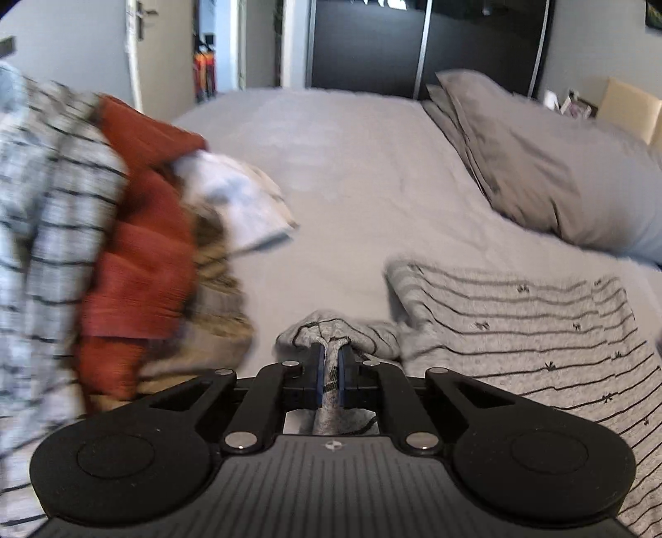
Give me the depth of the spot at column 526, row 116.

65.6 centimetres.

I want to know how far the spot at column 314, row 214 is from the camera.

45.4 centimetres.

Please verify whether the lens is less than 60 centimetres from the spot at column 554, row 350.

Yes.

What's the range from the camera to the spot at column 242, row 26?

240.4 centimetres.

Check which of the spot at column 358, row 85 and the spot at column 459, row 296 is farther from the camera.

The spot at column 358, row 85.

